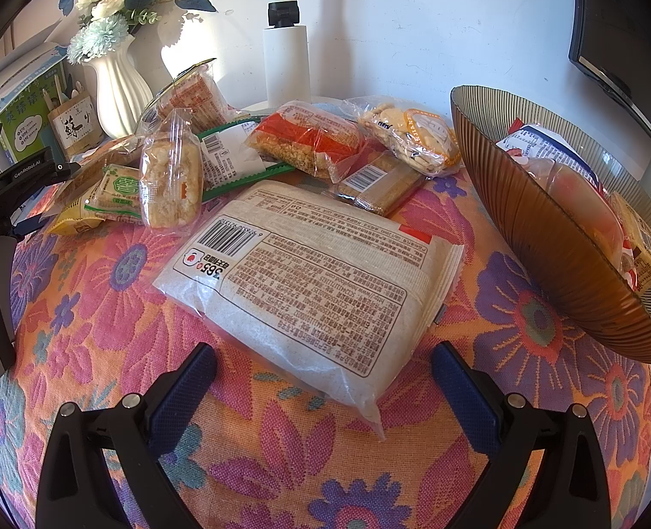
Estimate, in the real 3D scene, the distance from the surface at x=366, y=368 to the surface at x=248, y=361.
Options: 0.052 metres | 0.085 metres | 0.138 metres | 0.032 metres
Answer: 0.052 metres
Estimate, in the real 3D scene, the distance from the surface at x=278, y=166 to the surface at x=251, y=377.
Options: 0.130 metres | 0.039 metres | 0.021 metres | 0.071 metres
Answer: 0.130 metres
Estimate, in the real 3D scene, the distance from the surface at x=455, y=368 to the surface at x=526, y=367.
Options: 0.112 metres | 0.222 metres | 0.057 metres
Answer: 0.057 metres
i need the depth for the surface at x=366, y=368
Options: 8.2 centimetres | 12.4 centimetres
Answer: 8.2 centimetres
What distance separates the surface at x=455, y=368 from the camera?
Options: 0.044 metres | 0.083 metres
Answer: 0.083 metres
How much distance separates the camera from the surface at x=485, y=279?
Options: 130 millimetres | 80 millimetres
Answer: 130 millimetres
